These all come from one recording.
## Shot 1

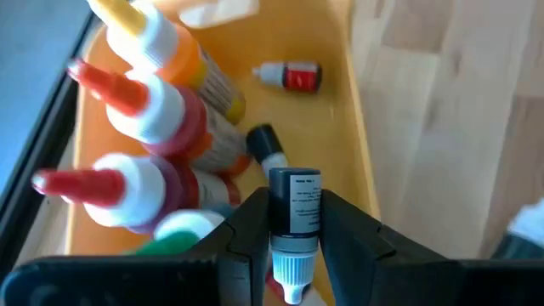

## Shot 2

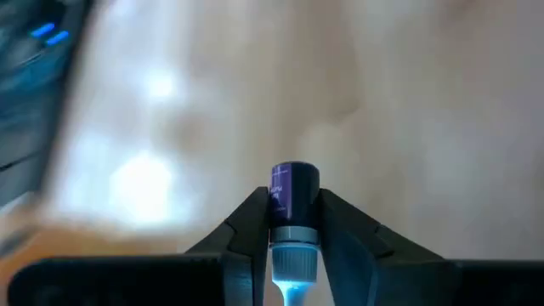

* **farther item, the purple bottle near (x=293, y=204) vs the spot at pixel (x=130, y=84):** the spot at pixel (x=130, y=84)
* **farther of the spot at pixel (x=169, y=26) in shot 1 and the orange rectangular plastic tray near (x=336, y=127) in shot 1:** the orange rectangular plastic tray near (x=336, y=127) in shot 1
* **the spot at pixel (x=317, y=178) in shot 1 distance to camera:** 3.6 inches
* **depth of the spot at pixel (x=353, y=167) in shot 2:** 5.5 inches
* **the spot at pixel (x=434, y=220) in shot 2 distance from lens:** 4.5 inches
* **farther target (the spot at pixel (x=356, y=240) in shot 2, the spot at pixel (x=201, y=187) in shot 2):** the spot at pixel (x=201, y=187) in shot 2
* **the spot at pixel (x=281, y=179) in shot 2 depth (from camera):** 3.7 inches
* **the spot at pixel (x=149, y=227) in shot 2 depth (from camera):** 8.0 inches
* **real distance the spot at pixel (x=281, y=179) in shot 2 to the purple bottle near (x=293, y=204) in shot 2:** 0.4 inches
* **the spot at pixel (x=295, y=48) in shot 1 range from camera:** 6.8 inches
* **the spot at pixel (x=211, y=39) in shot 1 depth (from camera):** 6.8 inches
